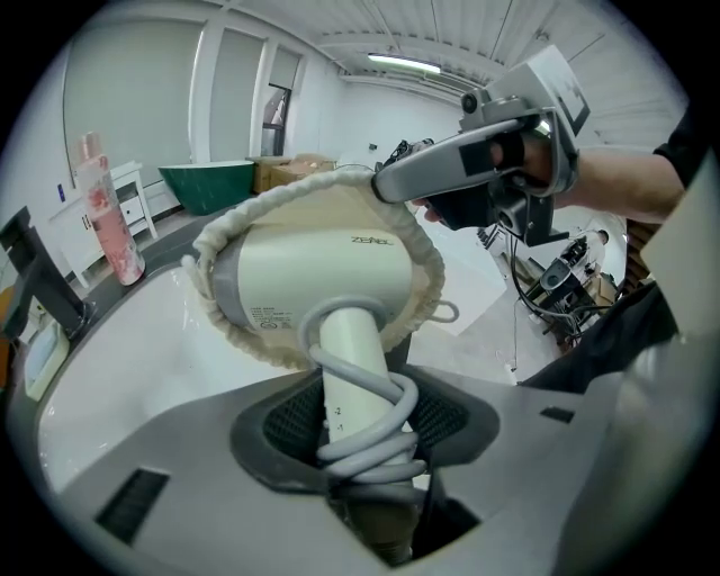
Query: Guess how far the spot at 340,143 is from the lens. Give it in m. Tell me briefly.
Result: About 3.35 metres.
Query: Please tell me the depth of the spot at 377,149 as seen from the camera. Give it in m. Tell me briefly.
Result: 3.22 metres from the camera.
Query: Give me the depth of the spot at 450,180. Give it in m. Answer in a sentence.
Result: The depth is 0.09 metres.
